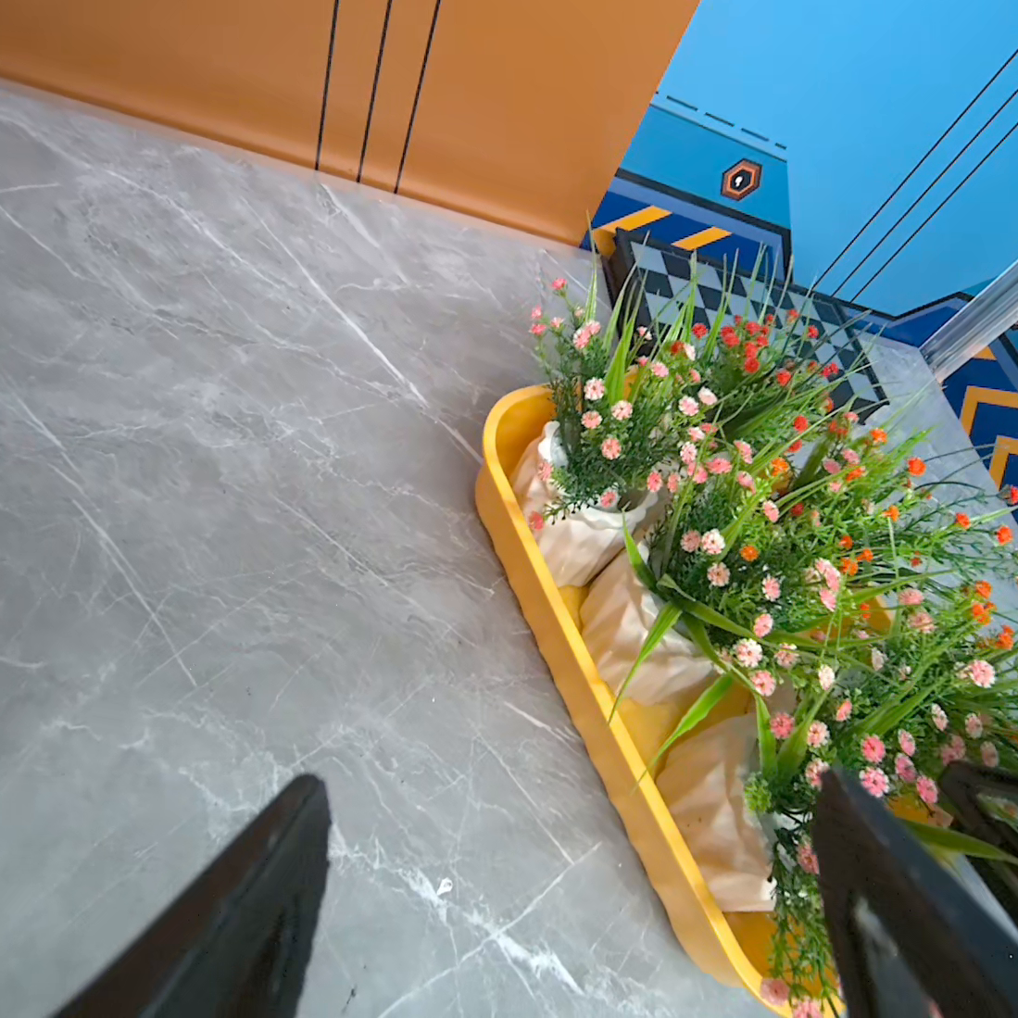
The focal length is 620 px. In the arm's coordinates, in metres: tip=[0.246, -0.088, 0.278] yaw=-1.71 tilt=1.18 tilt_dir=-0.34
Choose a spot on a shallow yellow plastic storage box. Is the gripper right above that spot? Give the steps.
Shallow yellow plastic storage box: at (721, 938)
Spot straight below the gripper: (328, 916)
Error right in the picture ≈ 0.165 m
Error up in the picture ≈ -0.009 m
Picture right, in the arm's axes = (cos(yaw), sin(yaw)) = (cos(-1.71), sin(-1.71)) = (-0.139, -0.990)
Picture up, in the arm's axes = (-sin(yaw), cos(yaw)) = (0.990, -0.139)
Move = error right × picture right + error up × picture up = 0.165 × (-0.139, -0.990) + (-0.009) × (0.990, -0.139) = (-0.032, -0.162) m
New position = tip + move = (0.246, -0.088) + (-0.032, -0.162) = (0.214, -0.250) m
Length of the move = √((-0.032)² + (-0.162)²) = 0.165 m
Lined up (within 0.02 m)? 0.165 ≥ 0.02, so no
